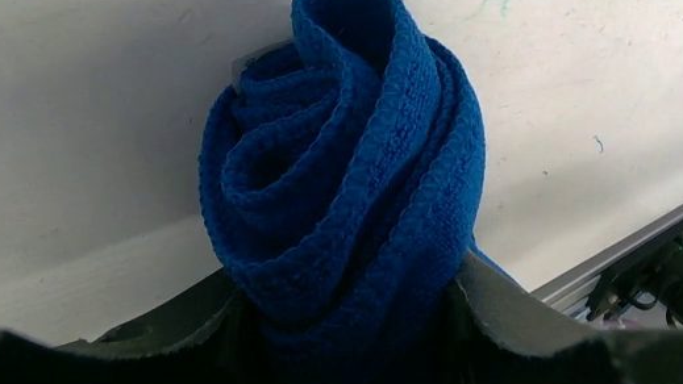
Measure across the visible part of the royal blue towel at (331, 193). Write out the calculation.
True span ≈ 5.8 cm
Edge pixels: (201, 165), (472, 224)
Span in the image = √((472 - 201)² + (224 - 165)²) = 277 px
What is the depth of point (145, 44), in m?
0.11
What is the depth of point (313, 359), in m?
0.09
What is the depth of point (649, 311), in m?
0.54
